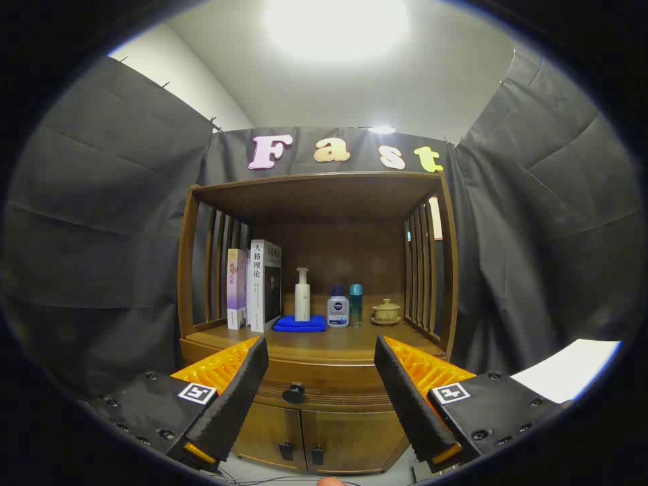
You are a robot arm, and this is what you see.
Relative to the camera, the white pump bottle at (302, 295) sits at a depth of 60 centimetres.
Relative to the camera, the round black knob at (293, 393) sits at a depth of 30 centimetres.
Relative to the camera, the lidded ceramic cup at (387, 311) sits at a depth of 57 centimetres.
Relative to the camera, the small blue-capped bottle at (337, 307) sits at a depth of 58 centimetres.
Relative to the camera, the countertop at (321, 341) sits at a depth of 45 centimetres.
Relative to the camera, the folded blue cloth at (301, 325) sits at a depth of 53 centimetres.
